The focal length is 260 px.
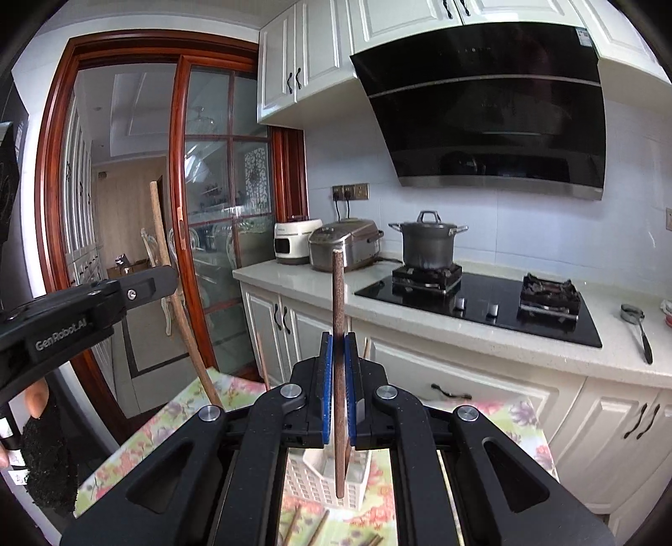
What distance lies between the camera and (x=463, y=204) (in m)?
1.02

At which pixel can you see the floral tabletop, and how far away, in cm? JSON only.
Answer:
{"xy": [177, 416], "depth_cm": 43.1}

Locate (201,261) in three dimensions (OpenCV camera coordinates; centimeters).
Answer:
(-76.6, -9.3, 132.0)

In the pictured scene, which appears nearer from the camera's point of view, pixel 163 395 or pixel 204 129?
pixel 204 129

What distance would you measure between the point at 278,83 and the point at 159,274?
54.82 inches

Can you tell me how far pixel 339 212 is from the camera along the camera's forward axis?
4.896ft

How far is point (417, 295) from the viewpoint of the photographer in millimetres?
817

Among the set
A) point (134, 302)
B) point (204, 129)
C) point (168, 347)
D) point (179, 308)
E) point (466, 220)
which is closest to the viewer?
point (134, 302)

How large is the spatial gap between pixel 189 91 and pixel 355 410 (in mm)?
1681

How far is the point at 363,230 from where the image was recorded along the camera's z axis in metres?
1.14

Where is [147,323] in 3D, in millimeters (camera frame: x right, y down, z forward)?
(-2336, 561, 2526)

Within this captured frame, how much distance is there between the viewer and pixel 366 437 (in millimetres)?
65

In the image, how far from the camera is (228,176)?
4.416ft

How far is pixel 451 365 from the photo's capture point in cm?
62.9

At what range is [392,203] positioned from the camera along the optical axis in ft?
4.12

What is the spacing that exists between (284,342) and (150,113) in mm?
4002

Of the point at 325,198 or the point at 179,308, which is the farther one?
the point at 325,198

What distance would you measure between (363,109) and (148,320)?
128.11 inches
